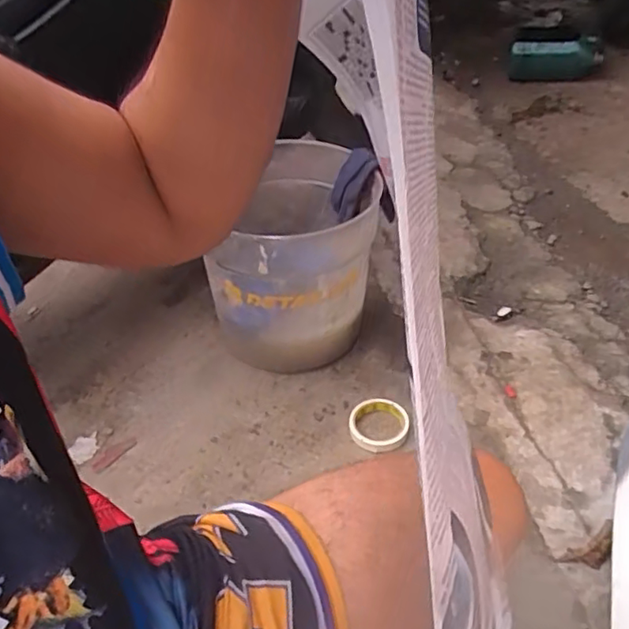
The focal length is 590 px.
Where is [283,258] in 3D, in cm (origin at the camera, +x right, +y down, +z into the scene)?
(-4.5, -8.1, 85.0)

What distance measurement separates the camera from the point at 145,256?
1.284 ft

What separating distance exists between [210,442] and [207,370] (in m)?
0.17

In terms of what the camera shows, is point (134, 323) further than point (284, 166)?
Yes

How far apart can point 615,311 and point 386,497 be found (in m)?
0.79

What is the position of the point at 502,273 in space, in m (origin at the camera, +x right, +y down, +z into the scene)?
(0.378, -0.082, 1.184)

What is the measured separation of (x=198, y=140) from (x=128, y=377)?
0.78 m

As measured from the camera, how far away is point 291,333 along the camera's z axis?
0.98 m

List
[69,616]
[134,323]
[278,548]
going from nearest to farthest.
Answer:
[69,616] → [278,548] → [134,323]

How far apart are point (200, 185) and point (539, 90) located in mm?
1670

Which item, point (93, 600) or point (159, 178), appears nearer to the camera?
point (93, 600)

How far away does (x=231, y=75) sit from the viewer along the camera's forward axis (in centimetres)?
30.5

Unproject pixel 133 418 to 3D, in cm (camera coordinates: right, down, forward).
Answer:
(-30.3, 17.4, 98.9)

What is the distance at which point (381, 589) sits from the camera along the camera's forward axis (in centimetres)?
47.3

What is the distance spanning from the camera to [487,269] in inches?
47.11

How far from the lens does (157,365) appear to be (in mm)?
1065

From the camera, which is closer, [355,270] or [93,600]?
[93,600]

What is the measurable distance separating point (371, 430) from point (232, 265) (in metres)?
0.33

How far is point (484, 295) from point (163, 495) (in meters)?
0.69

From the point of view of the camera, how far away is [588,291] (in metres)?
1.12

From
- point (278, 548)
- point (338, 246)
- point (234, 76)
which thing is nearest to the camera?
point (234, 76)

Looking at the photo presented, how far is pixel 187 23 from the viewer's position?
0.30 m

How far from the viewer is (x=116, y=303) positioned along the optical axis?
120.9 cm
